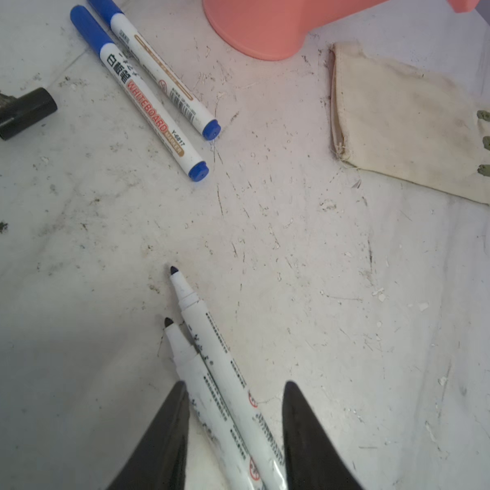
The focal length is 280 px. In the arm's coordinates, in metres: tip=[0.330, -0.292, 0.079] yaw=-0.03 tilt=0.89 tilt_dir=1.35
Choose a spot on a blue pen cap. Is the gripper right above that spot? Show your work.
Blue pen cap: pixel (83, 21)
Spot straight below the gripper: (213, 390)
Error right in the image ≈ -0.095 m
Error up in the image ≈ 0.209 m
Image right, in the arm's axes = (cos(yaw), sin(yaw)) = (cos(-0.03), sin(-0.03)) = (1.000, -0.030)
Image up, in the arm's axes = (-sin(yaw), cos(yaw)) = (0.030, 1.000)
Move = error right * image right + error up * image up = -0.095 * (1.000, -0.030) + 0.209 * (0.030, 1.000) = (-0.089, 0.212) m
Target = tip + move = (0.330, -0.292) + (-0.089, 0.212) = (0.241, -0.080) m
Distance to move = sqrt((-0.089)^2 + 0.212^2) = 0.230 m
Lined up (within 0.02 m)? 0.230 >= 0.02, so no
